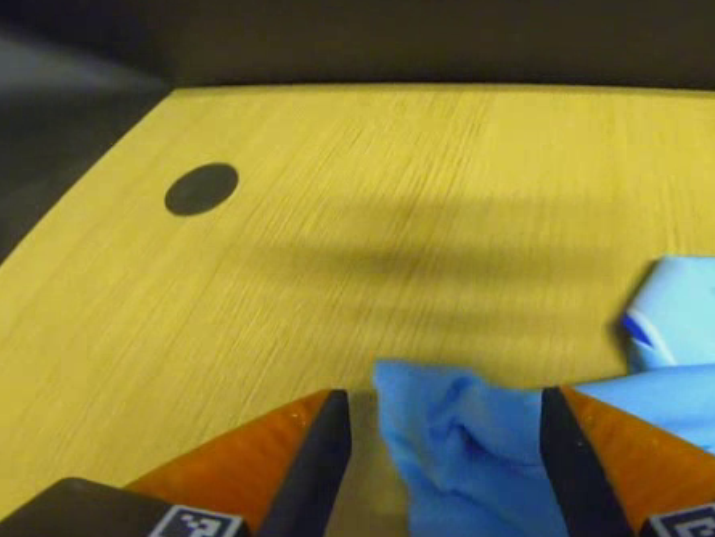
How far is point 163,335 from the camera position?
242mm

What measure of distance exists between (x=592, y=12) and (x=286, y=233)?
212 millimetres

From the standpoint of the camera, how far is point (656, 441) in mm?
109

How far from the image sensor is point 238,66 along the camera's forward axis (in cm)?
33.7

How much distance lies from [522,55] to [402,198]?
123 mm

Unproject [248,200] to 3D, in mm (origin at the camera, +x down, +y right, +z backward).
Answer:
(-43, -65, -295)

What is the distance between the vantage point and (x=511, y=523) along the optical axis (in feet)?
0.497

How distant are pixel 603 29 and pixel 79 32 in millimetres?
378

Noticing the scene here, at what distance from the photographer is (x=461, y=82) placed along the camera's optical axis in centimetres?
31.1

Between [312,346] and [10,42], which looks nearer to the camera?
[312,346]

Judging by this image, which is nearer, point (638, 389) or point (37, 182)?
point (638, 389)

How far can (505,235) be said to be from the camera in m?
0.233

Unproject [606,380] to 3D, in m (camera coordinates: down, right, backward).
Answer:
(0.052, 0.090, -0.174)

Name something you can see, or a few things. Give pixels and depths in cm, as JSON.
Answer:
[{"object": "wooden table", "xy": [415, 221], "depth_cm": 25.3}]

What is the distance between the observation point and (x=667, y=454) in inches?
4.01

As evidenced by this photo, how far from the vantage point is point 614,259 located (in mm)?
208

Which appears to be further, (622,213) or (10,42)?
(10,42)

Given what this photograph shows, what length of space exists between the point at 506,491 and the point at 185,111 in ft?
1.244
